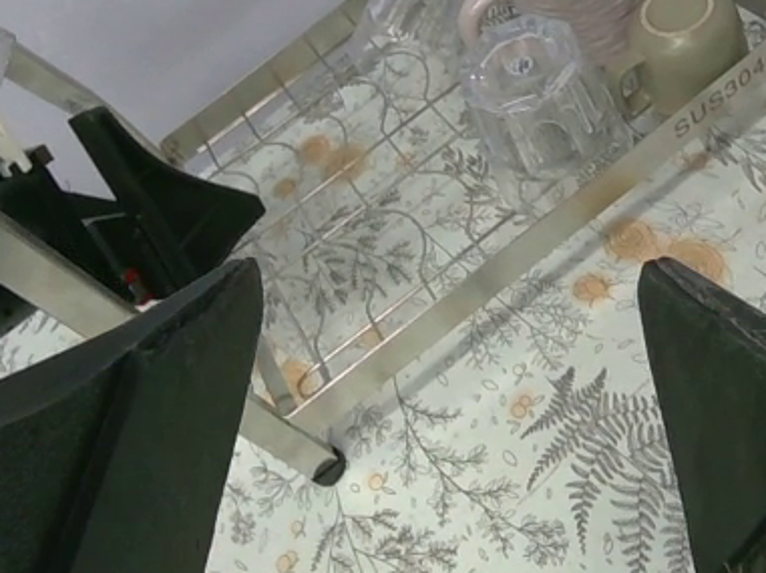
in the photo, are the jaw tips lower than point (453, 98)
yes
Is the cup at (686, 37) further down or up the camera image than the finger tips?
up
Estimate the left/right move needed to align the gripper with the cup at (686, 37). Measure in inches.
right by 4.8
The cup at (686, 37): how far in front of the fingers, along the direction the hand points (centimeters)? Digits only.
24.6
